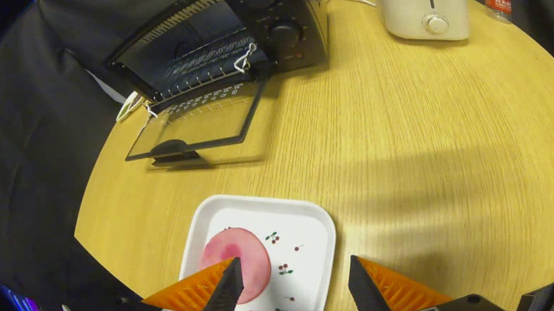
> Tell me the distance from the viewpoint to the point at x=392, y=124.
approximately 18.7 cm
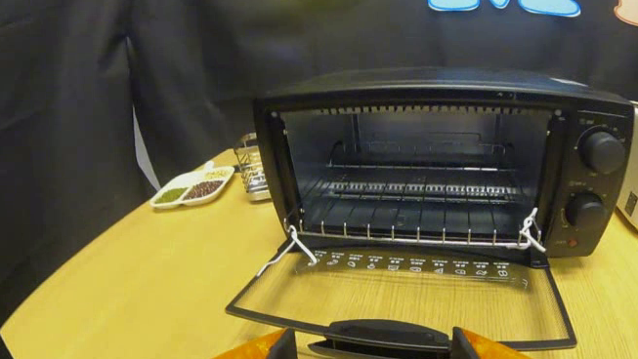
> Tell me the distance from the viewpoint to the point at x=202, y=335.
approximately 24.1 cm
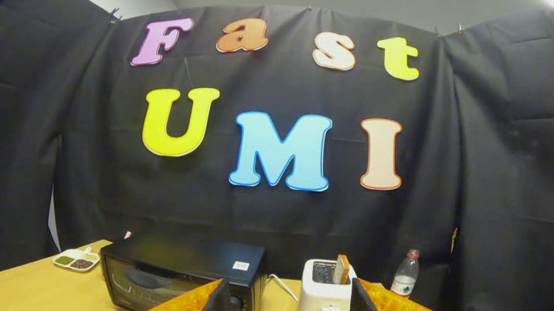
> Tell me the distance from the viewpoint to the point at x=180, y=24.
approximately 95.1 cm
